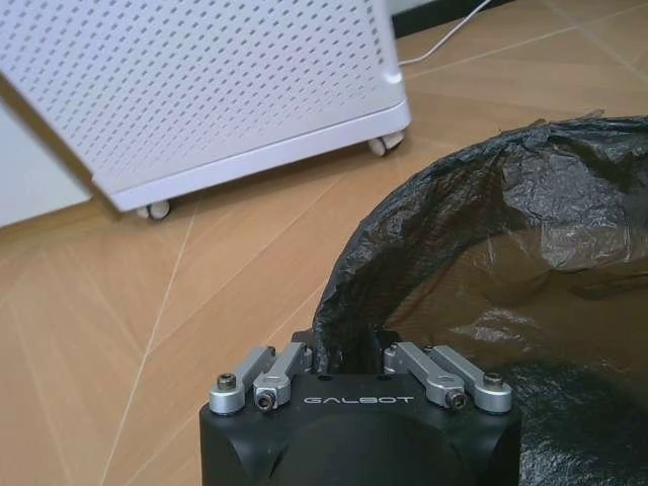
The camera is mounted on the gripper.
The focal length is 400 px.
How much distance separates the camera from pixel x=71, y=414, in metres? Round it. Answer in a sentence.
The range from the camera to pixel x=71, y=414 is 0.53 metres.

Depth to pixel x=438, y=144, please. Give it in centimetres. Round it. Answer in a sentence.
In camera coordinates, pixel x=438, y=144 has a depth of 67 centimetres.

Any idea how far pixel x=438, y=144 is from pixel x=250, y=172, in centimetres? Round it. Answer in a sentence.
The direct distance between pixel x=438, y=144 and pixel x=250, y=172 works out to 32 centimetres.

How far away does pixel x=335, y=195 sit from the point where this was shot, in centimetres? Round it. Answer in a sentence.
In this image, the depth of pixel x=335, y=195 is roughly 67 centimetres.

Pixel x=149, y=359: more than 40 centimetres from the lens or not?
Yes

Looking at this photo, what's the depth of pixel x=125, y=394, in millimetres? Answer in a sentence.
Seen from the camera, pixel x=125, y=394 lies at a depth of 528 millimetres.

